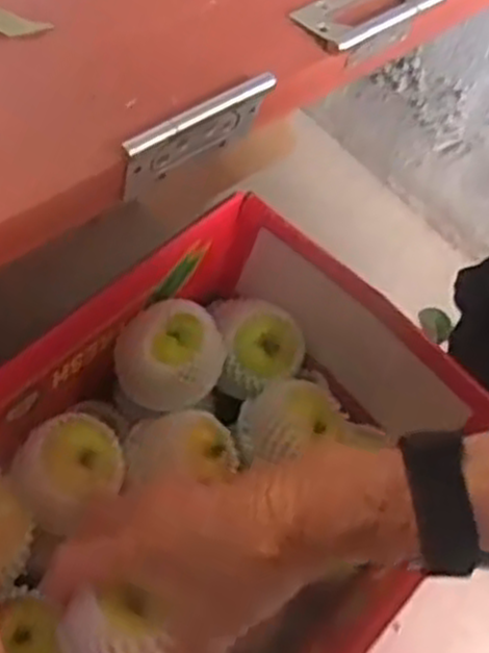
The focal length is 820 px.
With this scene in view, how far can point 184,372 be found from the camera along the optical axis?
1.917 ft

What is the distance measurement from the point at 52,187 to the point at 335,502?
0.646ft

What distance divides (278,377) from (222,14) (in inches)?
10.71

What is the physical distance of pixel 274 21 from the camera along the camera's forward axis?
49.6cm

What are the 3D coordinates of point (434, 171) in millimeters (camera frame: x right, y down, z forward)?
(204, -170, 905)

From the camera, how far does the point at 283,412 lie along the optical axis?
2.019 feet

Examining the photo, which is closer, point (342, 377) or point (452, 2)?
point (452, 2)

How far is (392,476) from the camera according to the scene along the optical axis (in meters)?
0.37

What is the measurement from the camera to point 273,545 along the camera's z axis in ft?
1.22

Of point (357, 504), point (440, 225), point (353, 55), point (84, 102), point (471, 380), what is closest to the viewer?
point (357, 504)

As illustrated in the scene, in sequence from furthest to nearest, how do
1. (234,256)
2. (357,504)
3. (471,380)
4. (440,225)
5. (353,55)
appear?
(440,225)
(234,256)
(471,380)
(353,55)
(357,504)

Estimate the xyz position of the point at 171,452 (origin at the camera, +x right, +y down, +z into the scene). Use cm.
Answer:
(-5.3, 8.8, 59.3)

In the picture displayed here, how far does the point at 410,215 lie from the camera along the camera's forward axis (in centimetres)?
95.5

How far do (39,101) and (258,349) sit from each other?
283 mm

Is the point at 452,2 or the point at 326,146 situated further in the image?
the point at 326,146

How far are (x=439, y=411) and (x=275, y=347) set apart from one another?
12.5 cm

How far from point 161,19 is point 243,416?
0.30 m

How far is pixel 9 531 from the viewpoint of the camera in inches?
21.24

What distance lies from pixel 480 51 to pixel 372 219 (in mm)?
227

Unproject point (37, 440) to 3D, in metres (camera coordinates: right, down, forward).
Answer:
(-0.145, 0.079, 0.573)

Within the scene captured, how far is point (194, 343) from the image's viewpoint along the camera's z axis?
590 mm

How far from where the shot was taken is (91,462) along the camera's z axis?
1.860 feet

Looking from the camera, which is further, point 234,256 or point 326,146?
point 326,146
